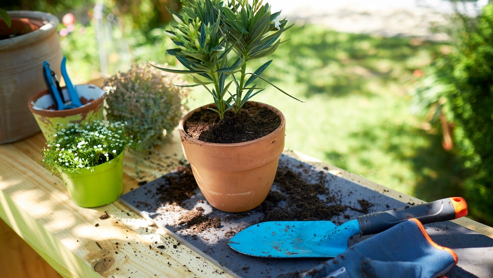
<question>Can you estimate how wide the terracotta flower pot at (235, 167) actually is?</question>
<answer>For the terracotta flower pot at (235, 167), the width is 6.3 inches.</answer>
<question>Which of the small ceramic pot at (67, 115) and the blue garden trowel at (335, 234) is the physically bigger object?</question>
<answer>Comparing the small ceramic pot at (67, 115) with the blue garden trowel at (335, 234) by longest dimension, the larger is the blue garden trowel.</answer>
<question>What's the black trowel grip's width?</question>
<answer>The physical width of the black trowel grip comes out to 1.1 inches.</answer>
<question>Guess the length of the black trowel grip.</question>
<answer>The estimate for the length of the black trowel grip is 5.7 inches.</answer>
